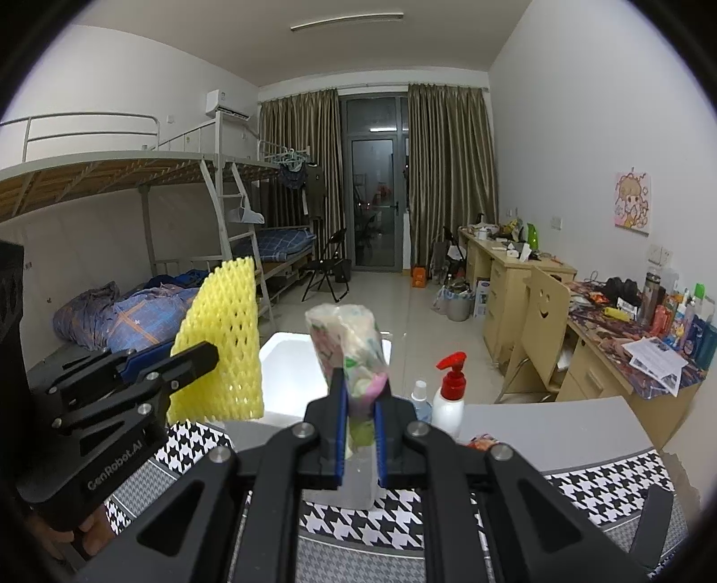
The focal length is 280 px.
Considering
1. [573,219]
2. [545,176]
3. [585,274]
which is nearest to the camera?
[585,274]

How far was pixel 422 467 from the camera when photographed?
0.210ft

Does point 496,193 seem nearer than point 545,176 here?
No

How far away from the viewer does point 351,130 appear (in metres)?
3.312

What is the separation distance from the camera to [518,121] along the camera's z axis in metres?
2.028

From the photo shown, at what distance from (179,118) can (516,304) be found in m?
3.516

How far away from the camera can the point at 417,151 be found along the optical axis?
3.120 metres

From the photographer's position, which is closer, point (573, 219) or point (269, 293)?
point (573, 219)

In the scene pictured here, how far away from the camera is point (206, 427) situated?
40.3 cm

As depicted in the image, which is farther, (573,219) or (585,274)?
(573,219)

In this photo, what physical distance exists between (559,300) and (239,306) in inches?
41.15

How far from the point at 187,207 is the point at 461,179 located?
3299mm

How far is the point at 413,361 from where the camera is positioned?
1880mm

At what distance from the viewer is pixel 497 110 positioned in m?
2.508

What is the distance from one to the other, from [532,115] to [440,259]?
2007 millimetres

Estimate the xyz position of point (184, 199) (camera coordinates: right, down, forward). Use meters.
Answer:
(-1.822, -1.108, 2.293)

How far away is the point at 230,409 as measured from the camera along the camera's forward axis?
145mm

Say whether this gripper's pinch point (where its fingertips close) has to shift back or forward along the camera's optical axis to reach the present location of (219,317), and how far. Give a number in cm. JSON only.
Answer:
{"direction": "forward", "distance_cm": 2.2}

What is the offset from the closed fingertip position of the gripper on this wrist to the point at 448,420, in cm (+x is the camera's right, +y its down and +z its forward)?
(9.6, 8.8, 14.0)

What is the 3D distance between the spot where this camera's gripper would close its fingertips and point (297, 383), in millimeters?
301

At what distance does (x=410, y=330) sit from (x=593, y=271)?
1544mm

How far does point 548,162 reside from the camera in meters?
1.619

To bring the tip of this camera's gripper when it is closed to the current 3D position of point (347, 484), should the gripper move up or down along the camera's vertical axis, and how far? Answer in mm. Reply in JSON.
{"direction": "down", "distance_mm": 156}

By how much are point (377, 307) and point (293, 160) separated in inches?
72.22

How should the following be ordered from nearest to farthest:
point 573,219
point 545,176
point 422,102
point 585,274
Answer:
point 585,274
point 573,219
point 545,176
point 422,102

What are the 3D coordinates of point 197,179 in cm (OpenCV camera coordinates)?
(-162.9, -126.9, 221.2)

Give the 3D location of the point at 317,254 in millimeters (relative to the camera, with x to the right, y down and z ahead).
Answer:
(-578, -720, 3814)
